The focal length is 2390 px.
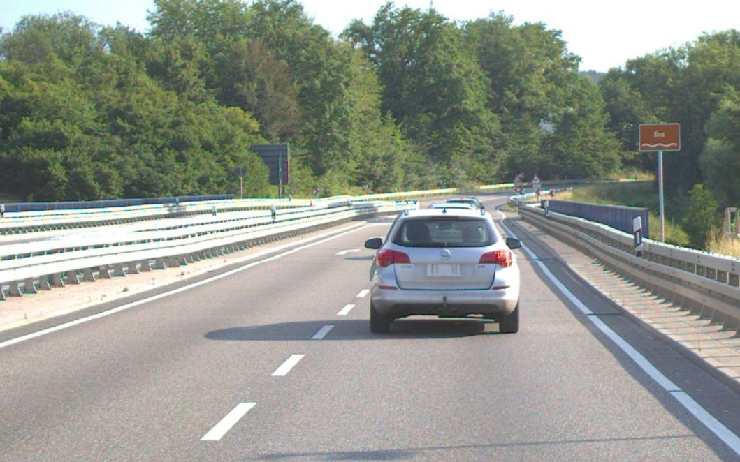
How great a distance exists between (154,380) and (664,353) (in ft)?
20.5

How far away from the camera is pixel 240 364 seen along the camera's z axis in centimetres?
2441

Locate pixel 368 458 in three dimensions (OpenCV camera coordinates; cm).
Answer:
(-1, 145, 1540)

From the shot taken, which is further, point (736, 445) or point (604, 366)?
point (604, 366)

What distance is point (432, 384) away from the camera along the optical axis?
2140 centimetres

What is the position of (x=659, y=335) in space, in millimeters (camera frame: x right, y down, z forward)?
(3560, 1276, 29370)

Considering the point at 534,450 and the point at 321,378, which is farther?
the point at 321,378

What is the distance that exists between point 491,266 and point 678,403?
7585mm

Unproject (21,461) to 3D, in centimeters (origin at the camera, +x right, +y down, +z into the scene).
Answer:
(-221, 146, 1530)

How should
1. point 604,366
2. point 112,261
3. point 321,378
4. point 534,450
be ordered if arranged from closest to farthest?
point 534,450, point 321,378, point 604,366, point 112,261

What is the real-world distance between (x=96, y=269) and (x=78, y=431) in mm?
24498

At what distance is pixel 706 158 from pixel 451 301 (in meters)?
27.0

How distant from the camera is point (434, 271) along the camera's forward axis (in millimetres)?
26964

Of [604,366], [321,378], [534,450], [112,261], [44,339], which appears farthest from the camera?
[112,261]

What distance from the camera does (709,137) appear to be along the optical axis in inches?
2079

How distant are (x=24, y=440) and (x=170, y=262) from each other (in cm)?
3347

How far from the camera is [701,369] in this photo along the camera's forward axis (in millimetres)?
23247

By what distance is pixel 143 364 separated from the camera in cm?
2446

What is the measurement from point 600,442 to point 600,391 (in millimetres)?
4519

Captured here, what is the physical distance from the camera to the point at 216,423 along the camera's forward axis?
18.0 metres

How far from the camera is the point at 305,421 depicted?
18.0 m

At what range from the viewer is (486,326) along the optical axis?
27.8m

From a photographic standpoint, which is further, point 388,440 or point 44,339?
point 44,339
